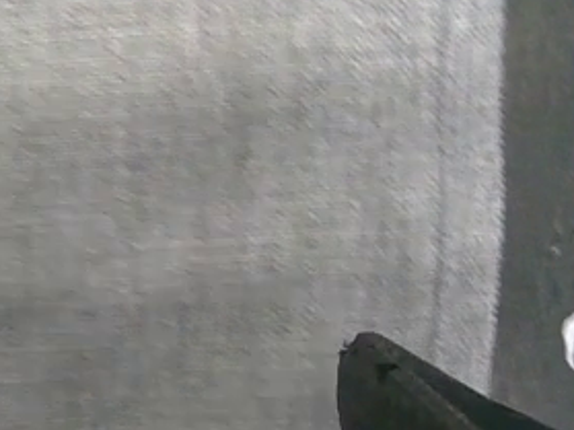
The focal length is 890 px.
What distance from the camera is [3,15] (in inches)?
6.35

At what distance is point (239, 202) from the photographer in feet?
0.56

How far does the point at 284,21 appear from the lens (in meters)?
0.17

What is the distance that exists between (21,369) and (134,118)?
5.3cm

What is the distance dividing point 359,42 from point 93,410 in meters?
0.09

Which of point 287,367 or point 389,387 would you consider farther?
point 287,367

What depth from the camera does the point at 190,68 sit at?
0.547 feet

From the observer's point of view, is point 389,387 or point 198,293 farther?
point 198,293

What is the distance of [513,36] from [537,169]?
0.99 inches

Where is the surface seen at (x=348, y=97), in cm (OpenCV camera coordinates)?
(1.1, -2.2, 17.1)

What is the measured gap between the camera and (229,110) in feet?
0.55

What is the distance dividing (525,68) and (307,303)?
59 mm

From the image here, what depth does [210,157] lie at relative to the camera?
16.9 cm

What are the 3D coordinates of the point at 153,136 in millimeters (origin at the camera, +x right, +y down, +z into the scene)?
(-26, -15, 167)

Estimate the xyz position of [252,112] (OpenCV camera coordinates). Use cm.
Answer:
(-0.7, -1.9, 16.9)

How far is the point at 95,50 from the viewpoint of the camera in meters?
0.16

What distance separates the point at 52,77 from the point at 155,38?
2.1 cm

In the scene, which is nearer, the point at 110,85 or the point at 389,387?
the point at 389,387

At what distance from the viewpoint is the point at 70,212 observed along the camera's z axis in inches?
6.54

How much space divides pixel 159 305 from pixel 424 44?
69mm

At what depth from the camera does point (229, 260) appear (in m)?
0.17
